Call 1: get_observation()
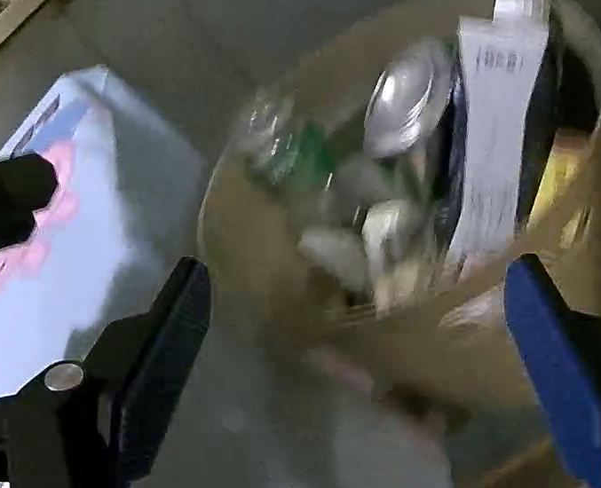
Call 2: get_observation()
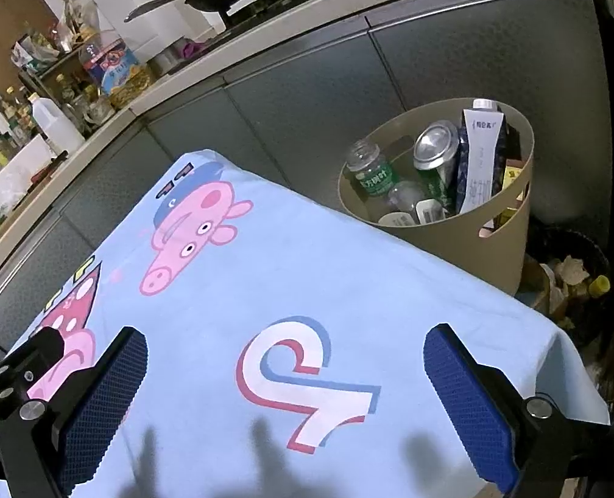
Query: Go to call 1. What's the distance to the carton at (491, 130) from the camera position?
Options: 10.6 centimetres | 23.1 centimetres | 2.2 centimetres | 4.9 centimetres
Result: 23.1 centimetres
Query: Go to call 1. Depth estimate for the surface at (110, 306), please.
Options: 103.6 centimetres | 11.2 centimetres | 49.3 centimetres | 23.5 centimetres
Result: 23.5 centimetres
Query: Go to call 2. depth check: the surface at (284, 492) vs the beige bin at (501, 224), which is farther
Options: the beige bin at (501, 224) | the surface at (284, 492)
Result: the beige bin at (501, 224)
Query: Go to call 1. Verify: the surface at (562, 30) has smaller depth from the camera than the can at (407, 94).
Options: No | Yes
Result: Yes
